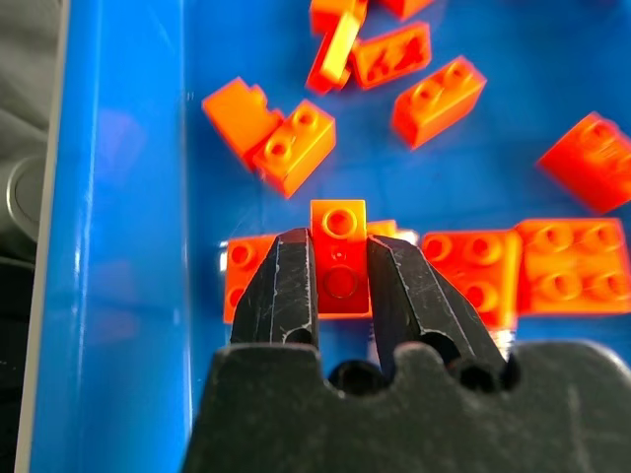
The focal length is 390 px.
In camera coordinates, the small orange brick seen at (339, 257) has a depth of 11.8 cm.
Looking through the camera, pixel (180, 60) is about 18.9 cm away.
From the lens, pixel (53, 166) is about 11.6 cm away.
The range from the camera to pixel (557, 26) is 17.8 cm.
In the depth comparison of pixel (93, 31) and pixel (467, 50), the closer one is pixel (93, 31).
The estimated distance from pixel (557, 26) to the small orange brick seen at (339, 257) is 16.0 cm.
The real-world distance between pixel (180, 60) and pixel (406, 190) is approximately 12.6 cm.
Along the camera's viewing axis, pixel (614, 97) is 16.6 cm out.
